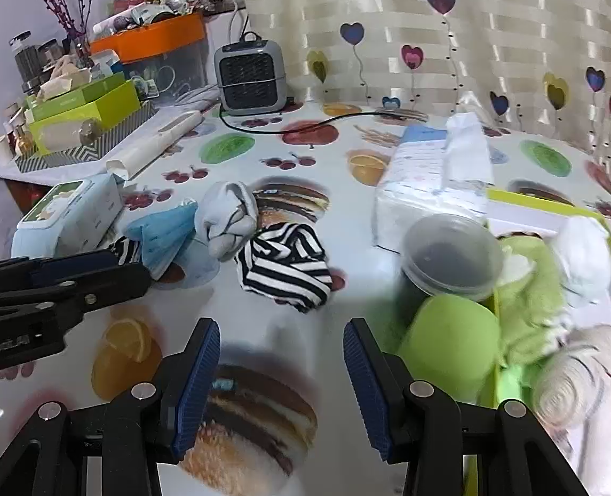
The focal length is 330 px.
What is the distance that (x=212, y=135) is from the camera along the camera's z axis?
50.5 cm

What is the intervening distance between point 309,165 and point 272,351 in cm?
24.8

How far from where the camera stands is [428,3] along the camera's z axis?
475mm

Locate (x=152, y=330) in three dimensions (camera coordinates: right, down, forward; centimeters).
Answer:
(-12.0, 6.6, 23.5)

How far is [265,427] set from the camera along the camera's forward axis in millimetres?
179

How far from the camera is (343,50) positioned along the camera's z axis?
0.561m

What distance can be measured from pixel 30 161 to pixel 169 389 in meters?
0.791

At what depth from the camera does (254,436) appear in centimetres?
17.4

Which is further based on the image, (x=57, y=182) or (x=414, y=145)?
(x=57, y=182)

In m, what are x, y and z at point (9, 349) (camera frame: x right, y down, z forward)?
(-0.104, 0.037, 0.077)

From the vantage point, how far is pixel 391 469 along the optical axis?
152 mm

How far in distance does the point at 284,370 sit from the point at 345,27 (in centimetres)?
60.2

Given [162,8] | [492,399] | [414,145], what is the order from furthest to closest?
[162,8] → [414,145] → [492,399]

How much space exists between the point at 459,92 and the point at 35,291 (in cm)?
73.0

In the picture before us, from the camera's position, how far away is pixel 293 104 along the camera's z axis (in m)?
0.579

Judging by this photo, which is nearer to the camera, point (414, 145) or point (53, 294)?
point (53, 294)

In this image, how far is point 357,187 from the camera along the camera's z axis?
352mm

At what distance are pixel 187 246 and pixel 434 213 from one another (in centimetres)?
22.3

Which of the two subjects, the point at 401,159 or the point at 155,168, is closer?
the point at 401,159

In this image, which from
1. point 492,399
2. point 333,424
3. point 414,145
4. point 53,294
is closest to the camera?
point 53,294

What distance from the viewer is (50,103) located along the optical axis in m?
0.510

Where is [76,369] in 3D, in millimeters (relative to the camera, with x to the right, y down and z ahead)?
(-185, 101, 206)

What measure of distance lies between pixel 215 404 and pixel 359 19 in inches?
25.38
